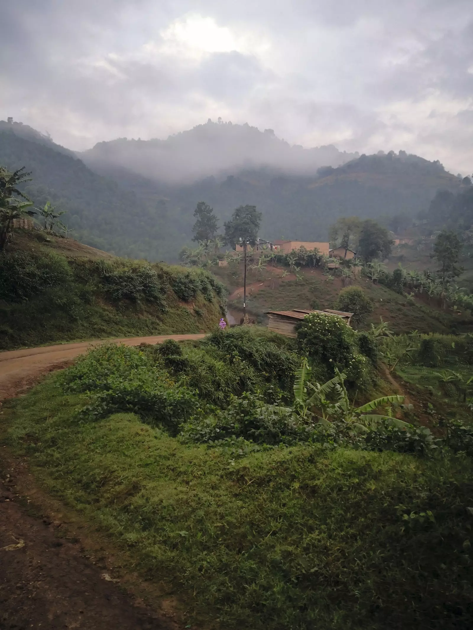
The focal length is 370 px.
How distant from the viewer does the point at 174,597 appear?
403 cm

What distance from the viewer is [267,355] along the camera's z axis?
588 inches

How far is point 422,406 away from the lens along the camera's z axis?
17875 millimetres

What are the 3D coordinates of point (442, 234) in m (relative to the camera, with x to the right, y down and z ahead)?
(33.63, -13.21, 59.94)

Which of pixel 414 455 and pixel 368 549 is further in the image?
pixel 414 455

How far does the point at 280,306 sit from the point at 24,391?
4175 centimetres

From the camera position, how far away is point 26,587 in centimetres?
389

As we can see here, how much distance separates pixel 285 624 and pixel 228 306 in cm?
4591

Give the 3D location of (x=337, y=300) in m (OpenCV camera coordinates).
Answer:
(11.57, -1.64, 42.06)

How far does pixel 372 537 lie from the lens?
14.0 ft

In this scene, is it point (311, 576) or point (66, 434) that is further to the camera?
point (66, 434)

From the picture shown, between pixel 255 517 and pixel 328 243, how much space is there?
6816cm

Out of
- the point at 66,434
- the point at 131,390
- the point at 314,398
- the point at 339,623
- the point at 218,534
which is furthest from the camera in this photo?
the point at 314,398

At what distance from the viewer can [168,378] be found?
1047 cm

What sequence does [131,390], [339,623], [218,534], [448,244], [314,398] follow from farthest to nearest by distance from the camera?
[448,244] > [314,398] > [131,390] > [218,534] > [339,623]

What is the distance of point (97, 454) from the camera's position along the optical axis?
20.5 ft

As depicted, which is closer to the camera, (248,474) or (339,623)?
(339,623)

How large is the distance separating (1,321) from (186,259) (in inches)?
2078

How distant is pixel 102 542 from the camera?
4.66 meters

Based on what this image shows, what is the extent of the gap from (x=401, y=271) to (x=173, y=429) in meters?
56.1

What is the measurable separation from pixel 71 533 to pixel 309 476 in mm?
3255

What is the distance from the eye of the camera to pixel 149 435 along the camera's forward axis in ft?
22.4

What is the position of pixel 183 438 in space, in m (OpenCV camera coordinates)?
(-0.99, 2.32, 6.88)
